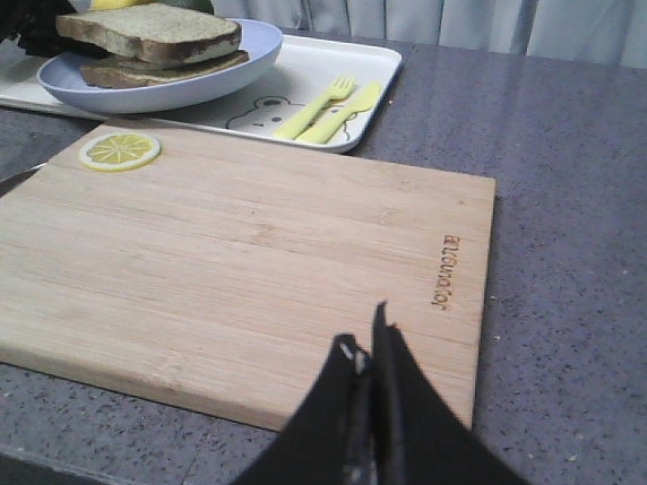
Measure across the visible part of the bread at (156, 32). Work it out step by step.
Physical size ≈ 15.2 cm
Endpoints: (69, 14), (235, 50)
Apparent size = √((235 - 69)² + (50 - 14)²) = 170 px
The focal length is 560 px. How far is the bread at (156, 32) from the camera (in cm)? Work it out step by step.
Distance = focal length × physical size / apparent size = 560 × 15.2 / 170 = 50.1 cm
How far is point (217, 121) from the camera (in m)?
0.521
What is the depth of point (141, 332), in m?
0.288
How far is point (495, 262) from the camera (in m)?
0.373
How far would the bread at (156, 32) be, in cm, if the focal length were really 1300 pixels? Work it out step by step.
Distance = focal length × physical size / apparent size = 1300 × 15.2 / 170 = 116.2 cm
